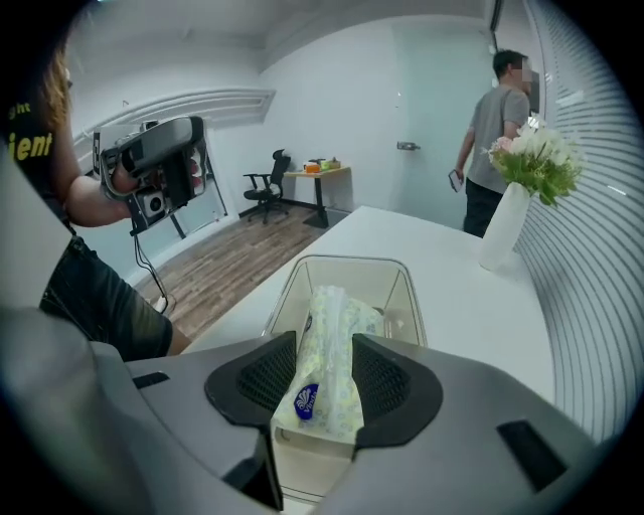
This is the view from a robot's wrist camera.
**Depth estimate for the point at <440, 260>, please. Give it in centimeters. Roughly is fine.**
It's roughly 32cm from the lens.

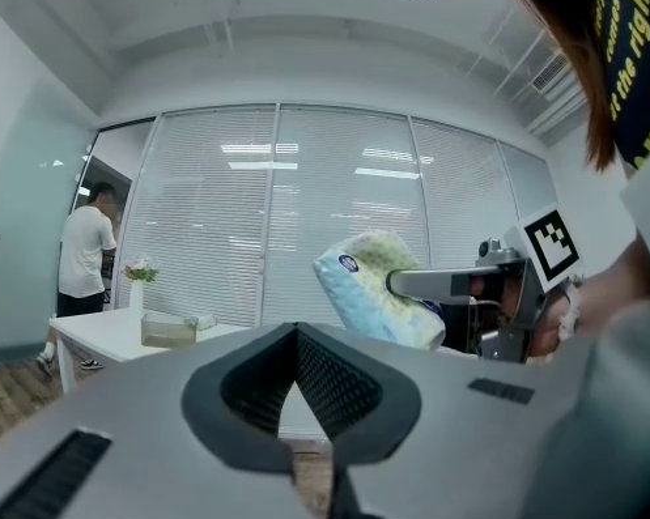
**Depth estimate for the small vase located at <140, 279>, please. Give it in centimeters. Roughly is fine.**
It's roughly 80cm from the lens.

